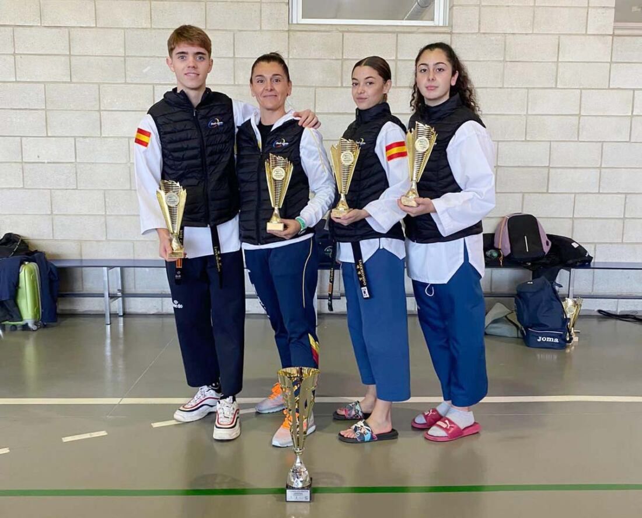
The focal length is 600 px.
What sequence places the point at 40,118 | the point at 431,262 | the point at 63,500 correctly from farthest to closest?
the point at 40,118
the point at 431,262
the point at 63,500

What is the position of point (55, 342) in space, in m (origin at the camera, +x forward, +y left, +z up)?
(3.89, 1.74, -0.54)

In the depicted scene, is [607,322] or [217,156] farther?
[607,322]

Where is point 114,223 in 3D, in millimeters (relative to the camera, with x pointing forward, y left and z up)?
(4613, 1602, 276)

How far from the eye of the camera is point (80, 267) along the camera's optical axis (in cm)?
464

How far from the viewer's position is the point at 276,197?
2285 mm

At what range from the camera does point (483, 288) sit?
4.67 metres

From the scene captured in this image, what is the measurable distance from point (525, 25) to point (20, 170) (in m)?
3.96

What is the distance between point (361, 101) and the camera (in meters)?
2.34

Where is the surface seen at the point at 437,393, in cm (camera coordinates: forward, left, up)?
(302, -59, -68)

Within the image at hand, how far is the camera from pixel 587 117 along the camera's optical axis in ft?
15.0

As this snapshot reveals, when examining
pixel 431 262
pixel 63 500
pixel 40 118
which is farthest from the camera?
pixel 40 118

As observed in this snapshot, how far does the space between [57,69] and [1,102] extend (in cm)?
49

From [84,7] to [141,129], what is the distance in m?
2.58

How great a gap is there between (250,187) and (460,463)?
1353mm

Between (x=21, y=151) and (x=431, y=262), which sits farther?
(x=21, y=151)

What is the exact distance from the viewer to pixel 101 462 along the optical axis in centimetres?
226

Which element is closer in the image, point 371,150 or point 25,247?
point 371,150

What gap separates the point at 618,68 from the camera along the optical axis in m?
4.50

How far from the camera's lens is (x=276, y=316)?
8.33 feet

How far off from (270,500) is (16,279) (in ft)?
9.66

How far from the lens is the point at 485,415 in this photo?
8.97ft

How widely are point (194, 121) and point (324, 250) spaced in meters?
2.06
